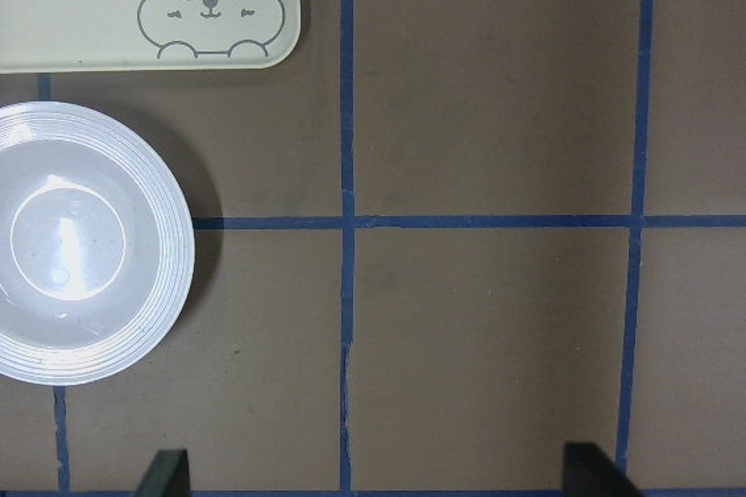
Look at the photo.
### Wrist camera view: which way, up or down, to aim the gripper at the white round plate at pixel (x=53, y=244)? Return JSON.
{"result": "up"}

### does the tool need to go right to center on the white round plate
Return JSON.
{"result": false}

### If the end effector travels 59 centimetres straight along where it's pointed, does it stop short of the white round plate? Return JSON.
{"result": false}

